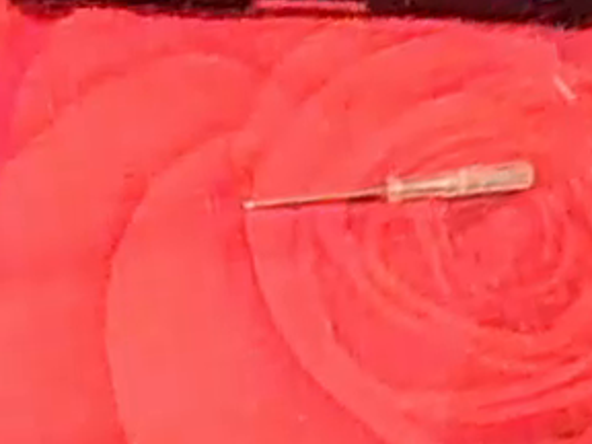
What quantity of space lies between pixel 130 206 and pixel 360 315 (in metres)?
0.075

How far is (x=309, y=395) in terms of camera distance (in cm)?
41.1

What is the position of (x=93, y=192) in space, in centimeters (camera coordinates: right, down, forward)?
(-6.0, -0.9, 42.6)

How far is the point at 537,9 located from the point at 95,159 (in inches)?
6.09

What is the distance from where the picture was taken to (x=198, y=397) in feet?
1.327

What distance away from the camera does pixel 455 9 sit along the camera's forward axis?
1.571 ft

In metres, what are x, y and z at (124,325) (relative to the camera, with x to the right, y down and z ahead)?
(-0.049, 0.030, 0.410)

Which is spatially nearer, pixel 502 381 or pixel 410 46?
pixel 502 381

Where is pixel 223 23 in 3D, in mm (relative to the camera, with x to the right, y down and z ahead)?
(-23, -63, 462)

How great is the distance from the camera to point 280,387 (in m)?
0.410

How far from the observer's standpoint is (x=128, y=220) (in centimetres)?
42.3

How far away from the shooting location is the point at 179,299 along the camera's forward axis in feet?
1.364

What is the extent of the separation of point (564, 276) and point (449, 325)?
0.135 feet

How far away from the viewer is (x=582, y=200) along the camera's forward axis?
17.97 inches

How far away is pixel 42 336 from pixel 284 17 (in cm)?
13.4

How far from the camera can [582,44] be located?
482mm

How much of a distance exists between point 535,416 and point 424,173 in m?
0.083

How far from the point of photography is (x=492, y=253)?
1.448ft

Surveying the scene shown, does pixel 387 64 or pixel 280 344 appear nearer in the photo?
pixel 280 344

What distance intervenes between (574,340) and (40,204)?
16.3 cm

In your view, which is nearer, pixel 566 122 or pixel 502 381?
pixel 502 381
